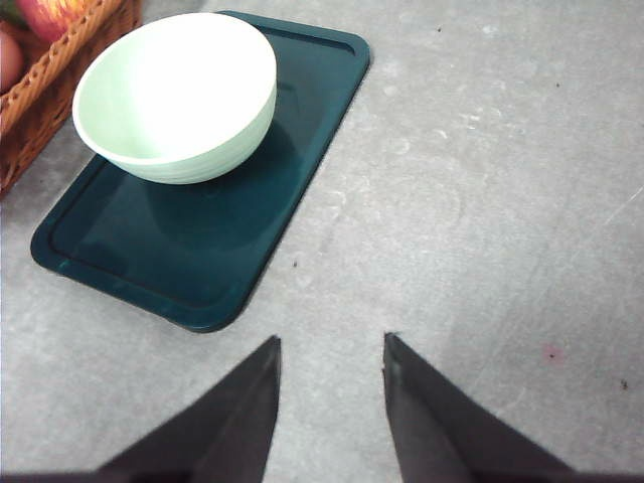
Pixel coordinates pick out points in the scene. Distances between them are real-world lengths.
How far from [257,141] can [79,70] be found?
172 mm

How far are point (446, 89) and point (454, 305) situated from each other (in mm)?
175

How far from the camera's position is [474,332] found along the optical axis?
262 millimetres

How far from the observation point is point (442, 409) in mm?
84

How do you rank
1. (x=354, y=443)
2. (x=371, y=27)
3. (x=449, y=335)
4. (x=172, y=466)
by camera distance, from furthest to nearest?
(x=371, y=27)
(x=449, y=335)
(x=354, y=443)
(x=172, y=466)

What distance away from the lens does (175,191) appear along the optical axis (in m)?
0.33

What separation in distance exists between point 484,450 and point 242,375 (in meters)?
0.05

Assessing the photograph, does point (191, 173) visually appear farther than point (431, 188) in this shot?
No

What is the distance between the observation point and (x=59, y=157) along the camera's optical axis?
1.171 feet

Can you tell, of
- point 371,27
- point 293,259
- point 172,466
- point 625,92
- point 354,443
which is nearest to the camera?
point 172,466

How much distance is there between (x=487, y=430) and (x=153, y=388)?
235 millimetres

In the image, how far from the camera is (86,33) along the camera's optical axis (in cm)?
33.2

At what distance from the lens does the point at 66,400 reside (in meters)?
0.27

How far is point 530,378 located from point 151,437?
224mm

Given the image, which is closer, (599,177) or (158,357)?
(158,357)

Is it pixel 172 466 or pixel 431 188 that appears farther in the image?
pixel 431 188

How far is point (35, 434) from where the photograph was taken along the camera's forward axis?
0.849 ft

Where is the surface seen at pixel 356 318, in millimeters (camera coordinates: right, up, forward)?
(16, -47, 273)

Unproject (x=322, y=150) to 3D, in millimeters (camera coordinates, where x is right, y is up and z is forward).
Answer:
(-6, 65, 327)

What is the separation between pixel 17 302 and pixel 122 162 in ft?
0.42

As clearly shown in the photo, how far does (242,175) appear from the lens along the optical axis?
0.33m

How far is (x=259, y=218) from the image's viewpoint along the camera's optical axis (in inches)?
12.08

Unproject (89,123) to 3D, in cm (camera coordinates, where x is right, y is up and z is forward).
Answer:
(-15.2, 7.3, 28.7)
